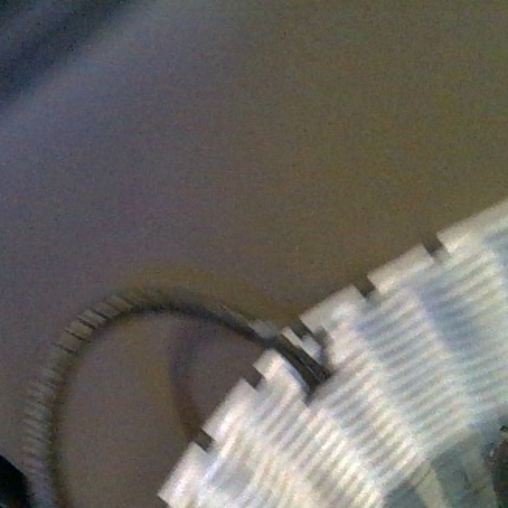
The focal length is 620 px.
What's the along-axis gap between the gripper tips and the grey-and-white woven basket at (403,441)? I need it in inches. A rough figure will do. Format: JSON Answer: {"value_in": 6}
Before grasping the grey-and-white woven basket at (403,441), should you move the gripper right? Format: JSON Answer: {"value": true}
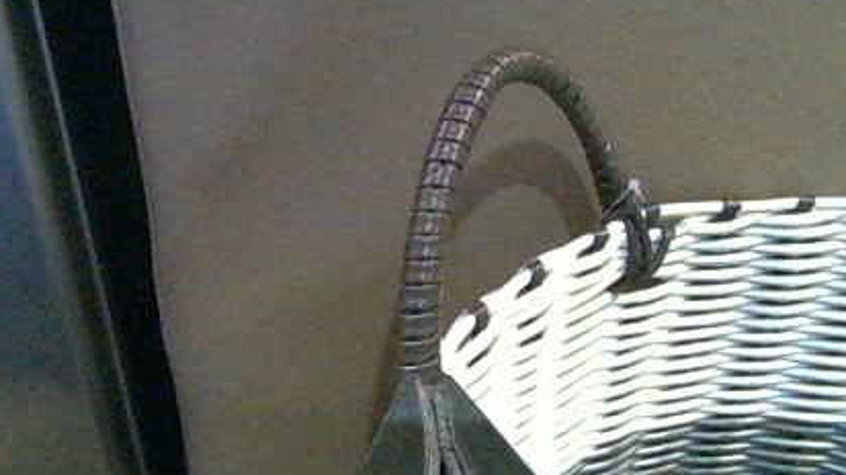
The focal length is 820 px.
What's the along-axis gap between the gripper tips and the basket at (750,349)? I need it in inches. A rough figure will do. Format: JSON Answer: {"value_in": 8}
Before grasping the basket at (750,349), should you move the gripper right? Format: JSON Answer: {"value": true}
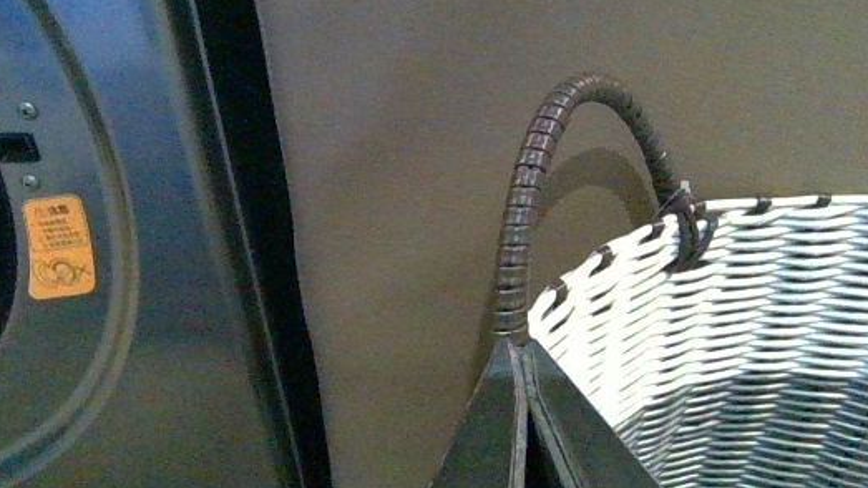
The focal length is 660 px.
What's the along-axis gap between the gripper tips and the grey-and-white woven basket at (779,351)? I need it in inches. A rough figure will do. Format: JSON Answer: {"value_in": 8}
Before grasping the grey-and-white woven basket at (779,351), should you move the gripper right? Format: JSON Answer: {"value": true}
